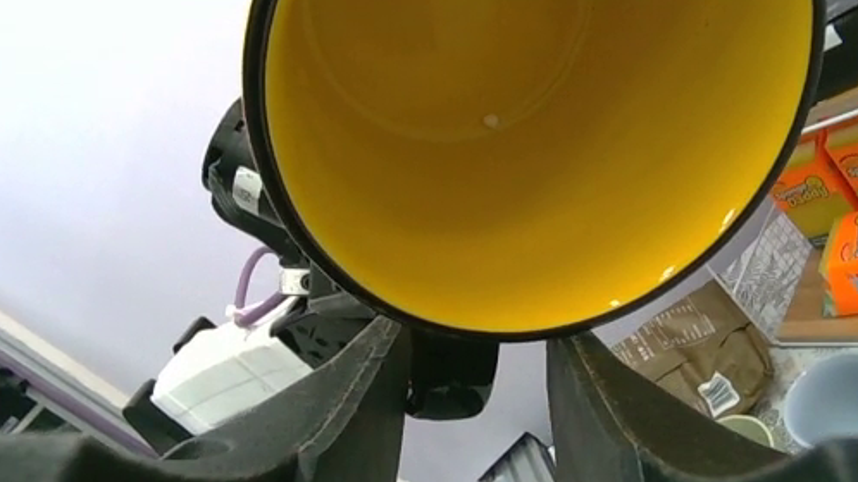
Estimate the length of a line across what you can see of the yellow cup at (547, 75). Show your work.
True span ≈ 8.1 cm
Edge pixels: (243, 75), (815, 75)
Span in pixels = 815 - 243 = 572 px
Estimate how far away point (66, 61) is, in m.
0.720
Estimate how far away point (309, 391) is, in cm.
9.5
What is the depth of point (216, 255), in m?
0.796
